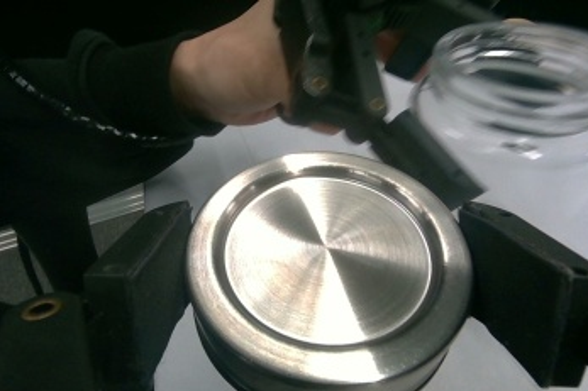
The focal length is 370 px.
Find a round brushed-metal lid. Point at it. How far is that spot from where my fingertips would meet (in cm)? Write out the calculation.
Where the fingertips would meet: at (320, 224), depth ≈ 11.2 cm
Round brushed-metal lid: at (327, 271), depth ≈ 8.1 cm
Forward = object depth - fingertip depth = 8.1 - 11.2 = -3.1 cm
Right of the fingertips ≈ -0.1 cm
Down from the fingertips ≈ 0.9 cm
Straight-line distance = √(forward² + right² + down²) = √((-3.1)² + (-0.1)² + 0.9²) = 3.2 cm
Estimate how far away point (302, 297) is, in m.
0.077
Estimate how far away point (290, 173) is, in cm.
9.7
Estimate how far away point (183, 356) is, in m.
0.232
